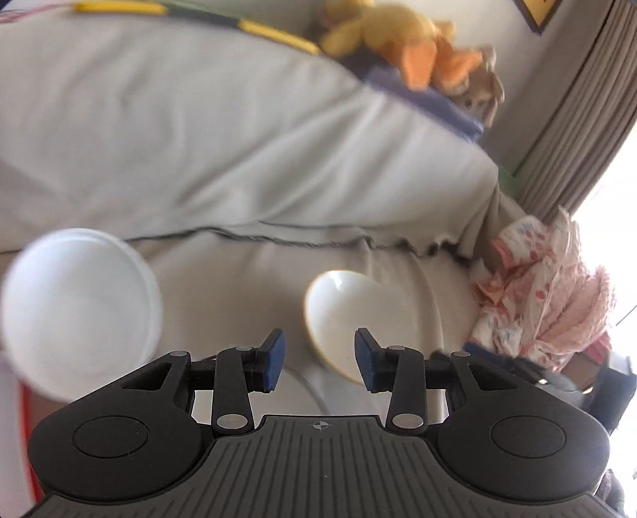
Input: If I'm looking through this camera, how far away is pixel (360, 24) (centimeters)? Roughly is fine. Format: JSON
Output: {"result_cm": 35}
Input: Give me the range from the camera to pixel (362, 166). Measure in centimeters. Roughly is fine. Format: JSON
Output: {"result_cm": 48}
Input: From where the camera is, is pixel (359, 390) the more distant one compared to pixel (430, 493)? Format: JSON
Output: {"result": true}
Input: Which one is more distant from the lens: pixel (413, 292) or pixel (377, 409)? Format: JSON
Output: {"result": "pixel (413, 292)"}
